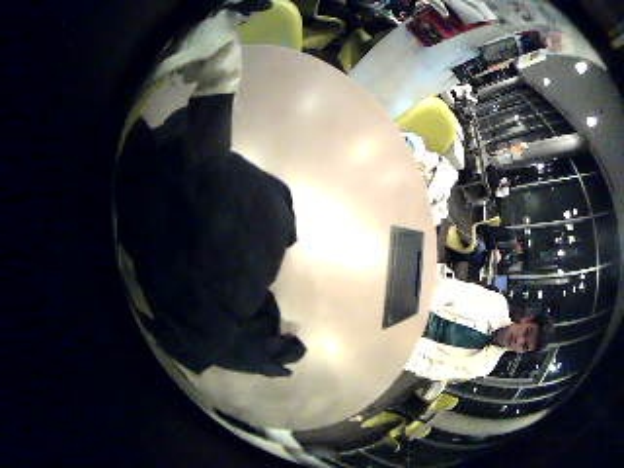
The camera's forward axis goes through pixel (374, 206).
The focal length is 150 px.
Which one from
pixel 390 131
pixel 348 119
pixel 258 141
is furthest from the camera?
pixel 390 131

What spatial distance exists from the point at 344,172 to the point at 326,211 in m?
0.077

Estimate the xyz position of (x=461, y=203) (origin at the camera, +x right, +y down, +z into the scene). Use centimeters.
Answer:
(181.1, -4.8, 278.0)

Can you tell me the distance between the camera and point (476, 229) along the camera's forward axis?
6.334ft

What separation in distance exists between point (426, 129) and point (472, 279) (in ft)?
10.393

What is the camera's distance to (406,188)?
1.212 ft

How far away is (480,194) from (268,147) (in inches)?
141.53

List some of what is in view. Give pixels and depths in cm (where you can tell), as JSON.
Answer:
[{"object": "flat dark rectangle", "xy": [404, 273], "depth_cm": 31.9}, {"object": "table", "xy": [351, 156], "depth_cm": 26.8}, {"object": "clothing", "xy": [205, 244]}]

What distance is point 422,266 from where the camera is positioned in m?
0.370

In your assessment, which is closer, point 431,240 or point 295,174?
point 295,174

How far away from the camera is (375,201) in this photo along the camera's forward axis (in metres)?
0.293

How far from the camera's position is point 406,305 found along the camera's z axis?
1.022 feet

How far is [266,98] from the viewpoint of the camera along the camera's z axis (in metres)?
0.166

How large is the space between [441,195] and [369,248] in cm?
63.0

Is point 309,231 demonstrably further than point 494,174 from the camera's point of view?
No

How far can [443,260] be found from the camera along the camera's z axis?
1969 millimetres

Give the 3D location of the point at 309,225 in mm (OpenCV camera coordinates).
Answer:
(-96, 28, 202)

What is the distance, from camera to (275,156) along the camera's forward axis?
0.179 m
